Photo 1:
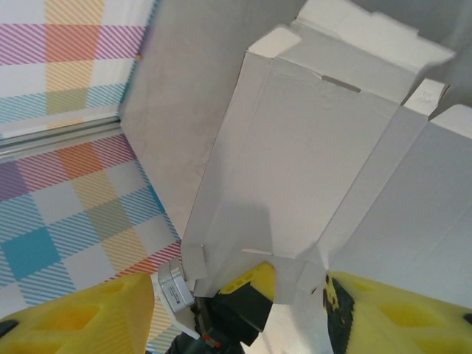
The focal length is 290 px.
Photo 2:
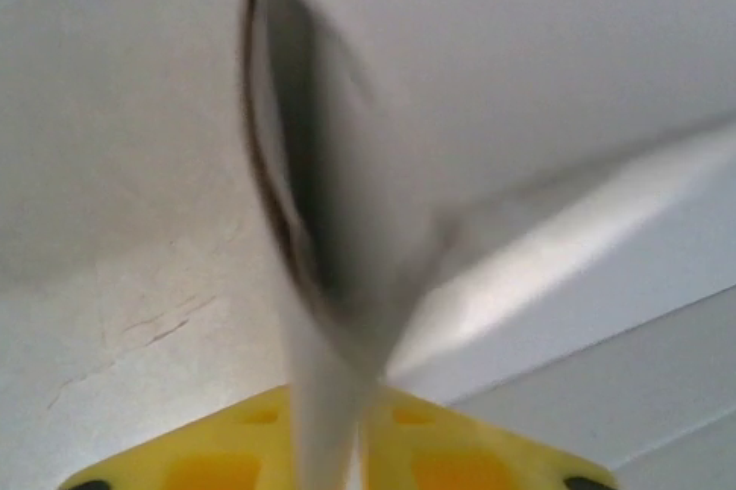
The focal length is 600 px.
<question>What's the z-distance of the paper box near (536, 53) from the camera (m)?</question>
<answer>0.145m.</answer>
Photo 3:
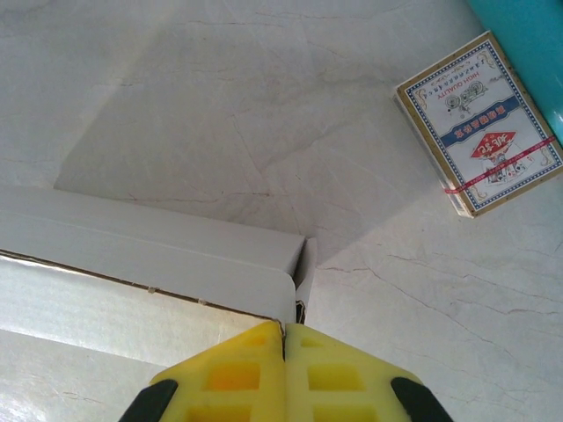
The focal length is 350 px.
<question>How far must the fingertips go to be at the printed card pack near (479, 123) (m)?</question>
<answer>0.173m.</answer>
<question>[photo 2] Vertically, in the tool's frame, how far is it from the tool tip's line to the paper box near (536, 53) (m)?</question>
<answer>Up: 0.039m.</answer>
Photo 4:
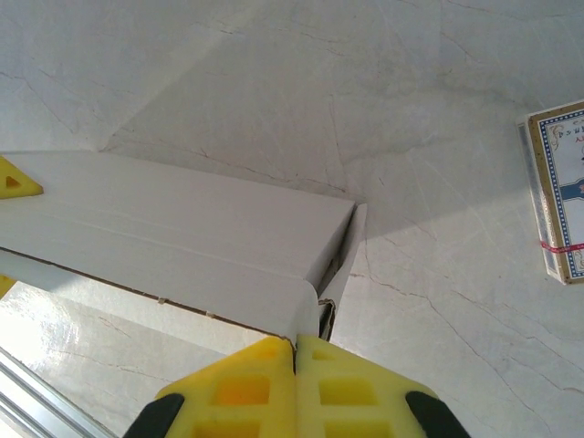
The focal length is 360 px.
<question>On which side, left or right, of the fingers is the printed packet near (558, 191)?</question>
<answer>Right.</answer>
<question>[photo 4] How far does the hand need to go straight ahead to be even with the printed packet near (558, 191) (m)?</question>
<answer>0.096m.</answer>
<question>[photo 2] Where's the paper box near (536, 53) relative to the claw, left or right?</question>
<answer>Right.</answer>
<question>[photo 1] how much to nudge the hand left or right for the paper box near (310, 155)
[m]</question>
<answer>Right: 0.072m.</answer>
